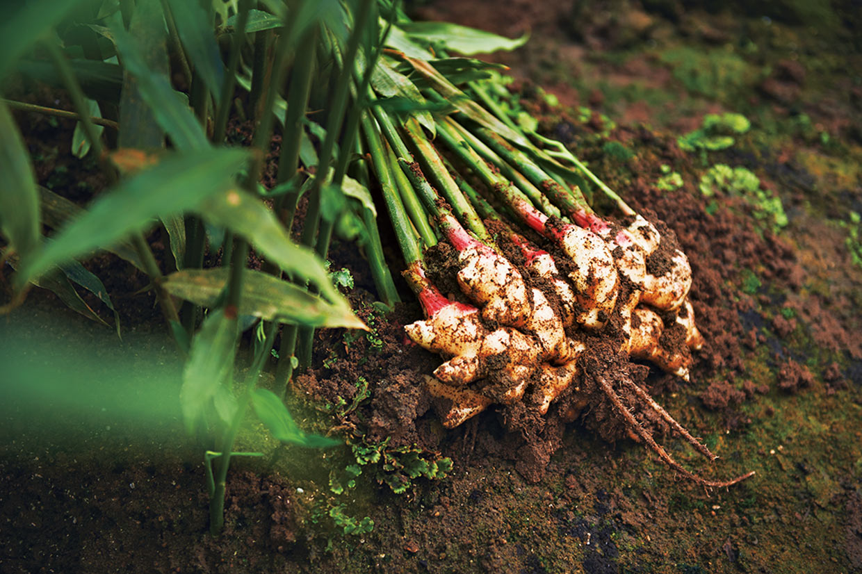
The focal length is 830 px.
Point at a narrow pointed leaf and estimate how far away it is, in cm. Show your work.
Location: (141, 204)
Endpoints: (21, 273), (243, 151)
Size in the image = sqrt((243 - 21)^2 + (273 - 151)^2) = 253 px
Physical size ≈ 14.6 cm
Distance from the camera = focal length * physical size / size in the image = 830 * 14.6 / 253 = 47.9 cm
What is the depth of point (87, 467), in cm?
75.9
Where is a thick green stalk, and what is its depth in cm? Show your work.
Location: (287, 173)
Endpoints: (279, 395), (313, 26)
Size in the image = sqrt((313 - 279)^2 + (395 - 26)^2) = 371 px
Physical size ≈ 27.8 cm
Distance from the camera = focal length * physical size / size in the image = 830 * 27.8 / 371 = 62.2 cm
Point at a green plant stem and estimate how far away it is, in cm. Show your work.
Location: (111, 179)
Endpoints: (49, 42), (181, 350)
Size in the image = sqrt((181 - 49)^2 + (350 - 42)^2) = 335 px
Physical size ≈ 22.8 cm
Distance from the camera = focal length * physical size / size in the image = 830 * 22.8 / 335 = 56.5 cm
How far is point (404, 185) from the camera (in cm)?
85.5
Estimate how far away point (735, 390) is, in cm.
92.6
